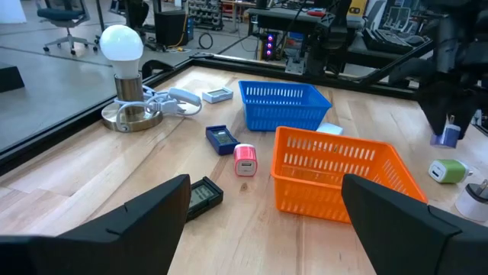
Query: Camera view: the orange tray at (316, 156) left or right of the gripper?
Options: left | right
Result: right
Query: If we only count the gripper's forward direction, how far is the orange tray from the fingertips?
Options: 9.5 cm | 4.5 cm | 20.3 cm | 43.3 cm
Result: 20.3 cm
